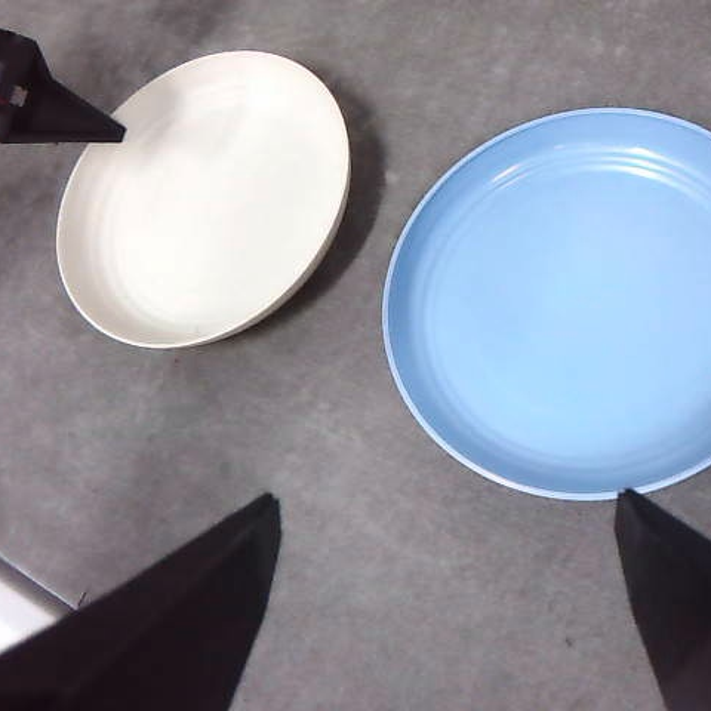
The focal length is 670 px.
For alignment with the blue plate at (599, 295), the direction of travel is right.
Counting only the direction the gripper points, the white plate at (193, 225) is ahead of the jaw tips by 31.9 cm.
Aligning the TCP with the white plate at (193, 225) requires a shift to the left.
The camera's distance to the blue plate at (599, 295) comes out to 33.8 cm.
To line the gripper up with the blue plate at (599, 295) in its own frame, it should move 7.6 cm to the right and 2.3 cm down.
